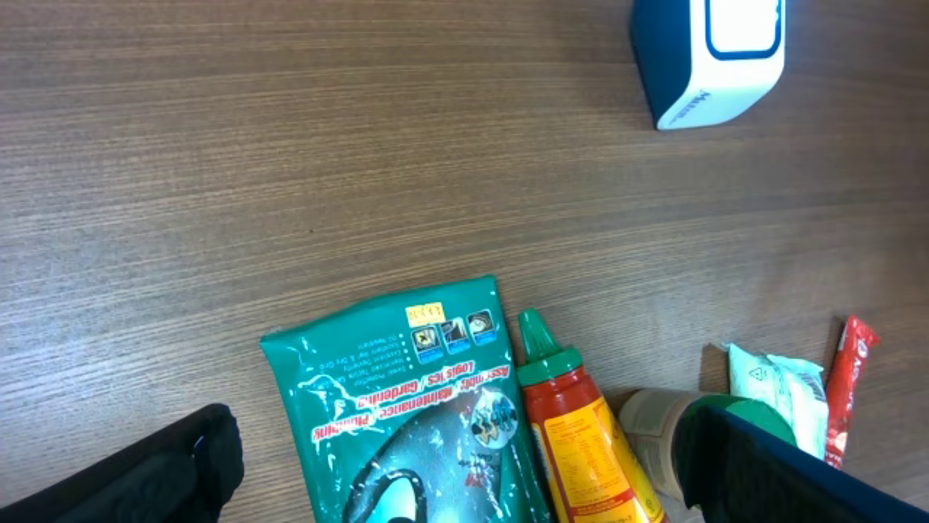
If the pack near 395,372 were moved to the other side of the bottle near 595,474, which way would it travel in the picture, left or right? right
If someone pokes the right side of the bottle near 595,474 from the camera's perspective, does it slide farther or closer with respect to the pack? closer
